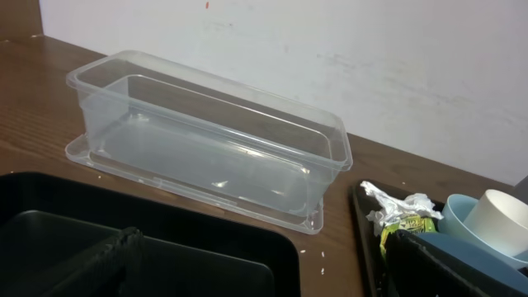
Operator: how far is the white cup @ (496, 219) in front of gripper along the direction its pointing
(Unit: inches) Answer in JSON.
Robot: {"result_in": 7.5}
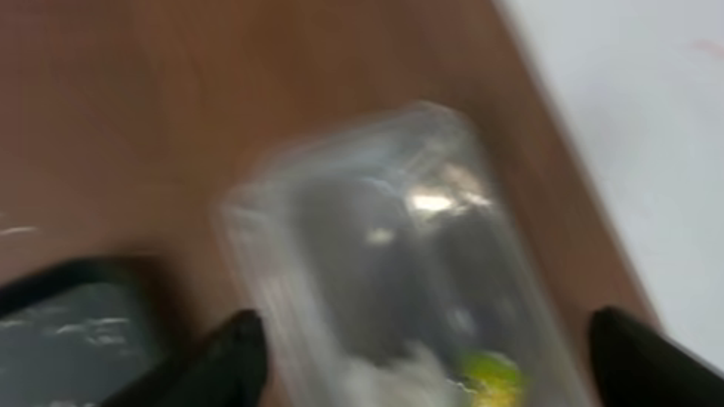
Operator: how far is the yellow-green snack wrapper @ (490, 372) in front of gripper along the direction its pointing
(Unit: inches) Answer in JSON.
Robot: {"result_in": 6.9}
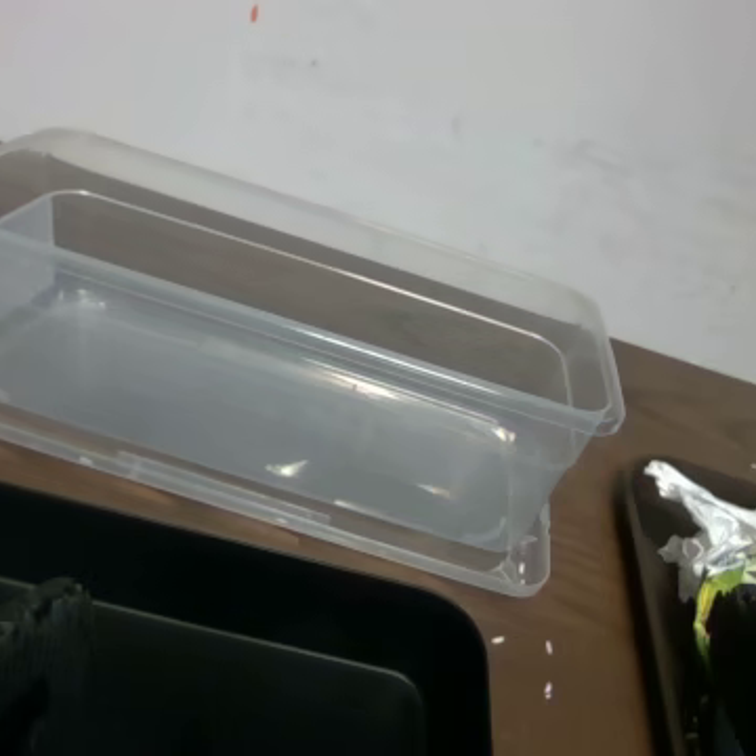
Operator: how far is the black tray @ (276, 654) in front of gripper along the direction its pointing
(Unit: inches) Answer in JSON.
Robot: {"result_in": 4.7}
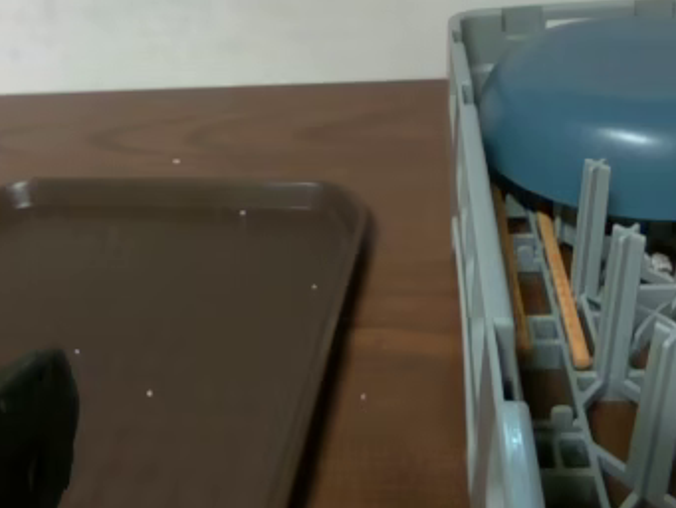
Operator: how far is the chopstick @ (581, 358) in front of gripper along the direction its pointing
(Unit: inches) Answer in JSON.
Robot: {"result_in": 5.9}
